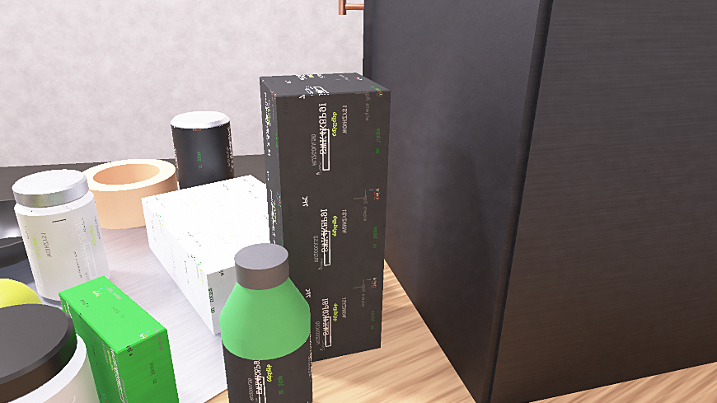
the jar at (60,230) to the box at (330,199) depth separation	8.8 cm.
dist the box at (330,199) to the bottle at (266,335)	10.1 cm.
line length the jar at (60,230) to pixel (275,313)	25.5 cm.
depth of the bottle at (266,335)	27.6 cm.
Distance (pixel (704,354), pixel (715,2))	26.5 cm.
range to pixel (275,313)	27.9 cm.
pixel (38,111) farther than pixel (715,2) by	222.5 cm.
